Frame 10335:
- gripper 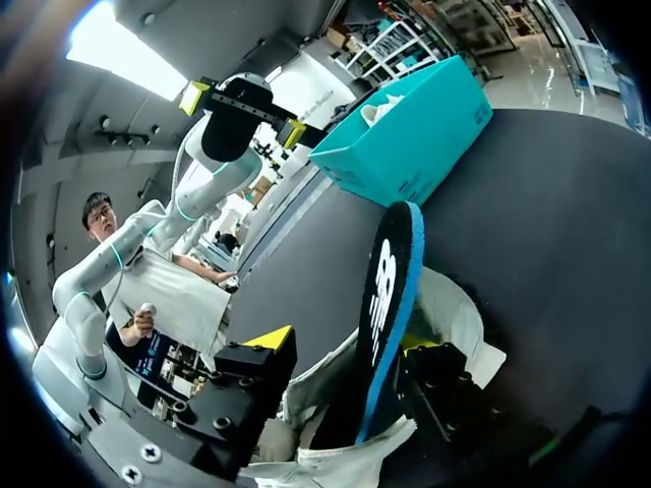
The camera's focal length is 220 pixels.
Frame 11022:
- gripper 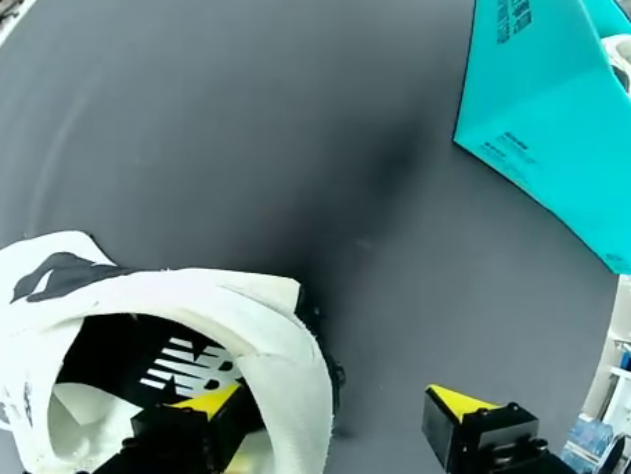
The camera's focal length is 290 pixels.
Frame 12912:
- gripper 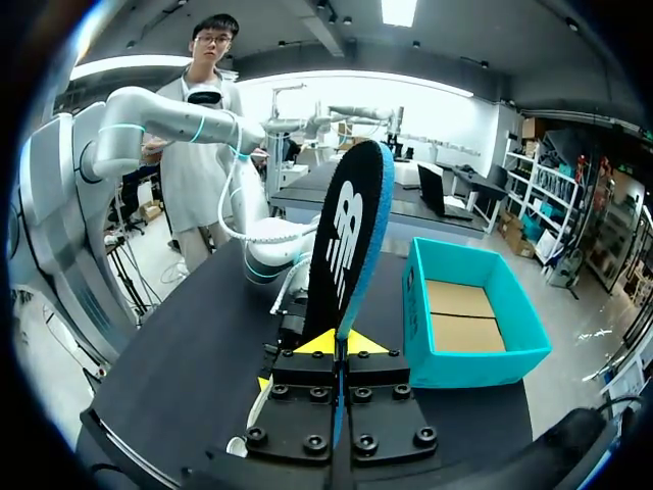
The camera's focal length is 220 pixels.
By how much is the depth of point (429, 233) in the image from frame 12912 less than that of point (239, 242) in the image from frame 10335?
267cm
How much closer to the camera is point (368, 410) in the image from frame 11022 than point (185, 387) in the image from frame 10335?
236cm
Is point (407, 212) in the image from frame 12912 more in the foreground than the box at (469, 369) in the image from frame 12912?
nope
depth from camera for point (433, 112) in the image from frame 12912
346cm
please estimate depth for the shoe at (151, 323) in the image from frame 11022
12cm
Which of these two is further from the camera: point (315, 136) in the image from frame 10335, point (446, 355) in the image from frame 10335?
point (315, 136) in the image from frame 10335
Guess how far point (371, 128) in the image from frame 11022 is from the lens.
19cm
